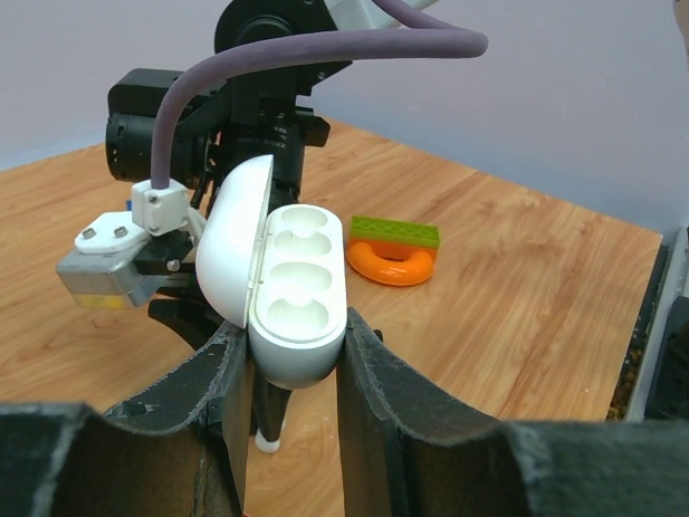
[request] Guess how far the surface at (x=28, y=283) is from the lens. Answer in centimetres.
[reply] That's 42.3 cm.
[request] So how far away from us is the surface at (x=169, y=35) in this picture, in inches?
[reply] About 28.6 in.
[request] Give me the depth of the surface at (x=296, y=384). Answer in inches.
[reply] The depth is 3.4 in.
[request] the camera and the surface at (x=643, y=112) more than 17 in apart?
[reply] Yes.
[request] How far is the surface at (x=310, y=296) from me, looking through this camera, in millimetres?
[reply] It's about 113 mm away.
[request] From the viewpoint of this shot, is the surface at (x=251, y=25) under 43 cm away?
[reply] Yes.
